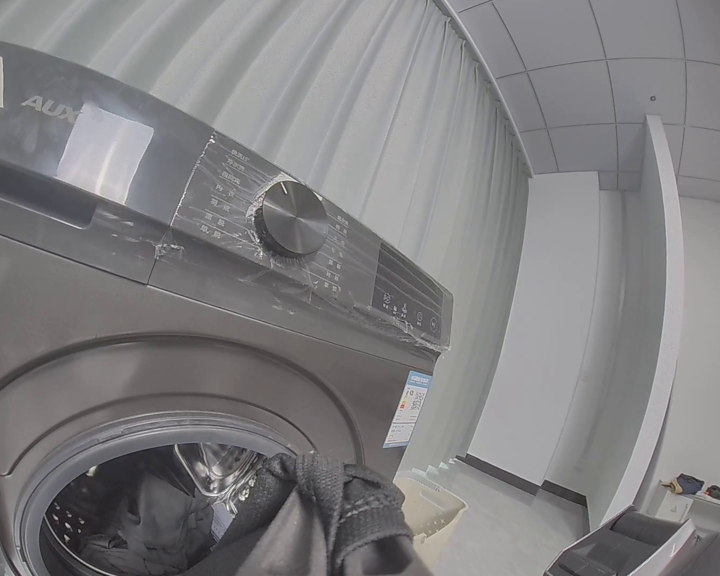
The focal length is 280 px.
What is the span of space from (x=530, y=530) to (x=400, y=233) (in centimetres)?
180.9

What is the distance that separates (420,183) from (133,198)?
1.262m

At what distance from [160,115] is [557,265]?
2.853 metres

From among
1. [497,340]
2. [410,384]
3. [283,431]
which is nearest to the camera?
[283,431]

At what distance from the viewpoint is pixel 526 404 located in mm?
2005

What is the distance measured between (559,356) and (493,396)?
64.2 cm

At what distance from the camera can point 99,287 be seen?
0.417 ft

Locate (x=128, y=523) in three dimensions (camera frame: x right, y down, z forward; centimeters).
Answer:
(-32.8, 33.3, 22.6)

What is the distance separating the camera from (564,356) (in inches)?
77.80

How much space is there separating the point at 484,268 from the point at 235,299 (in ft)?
6.202

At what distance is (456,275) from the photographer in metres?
1.532

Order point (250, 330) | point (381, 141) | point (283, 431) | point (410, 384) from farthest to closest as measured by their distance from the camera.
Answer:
point (381, 141)
point (410, 384)
point (283, 431)
point (250, 330)

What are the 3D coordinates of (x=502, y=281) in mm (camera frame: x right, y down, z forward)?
(1140, -74, 2131)

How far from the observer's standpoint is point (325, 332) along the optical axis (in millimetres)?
249

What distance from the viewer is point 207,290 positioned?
0.576ft

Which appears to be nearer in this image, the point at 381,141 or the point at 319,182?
the point at 319,182

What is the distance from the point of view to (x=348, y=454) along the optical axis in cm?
29.6

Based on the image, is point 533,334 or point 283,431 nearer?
point 283,431

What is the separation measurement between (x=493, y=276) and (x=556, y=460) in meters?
1.595

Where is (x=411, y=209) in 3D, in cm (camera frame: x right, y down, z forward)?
(22.3, -34.3, 120.4)

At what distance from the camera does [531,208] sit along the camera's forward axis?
8.482 ft

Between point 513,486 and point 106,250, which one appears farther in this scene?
point 513,486

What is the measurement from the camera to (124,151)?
5.05 inches
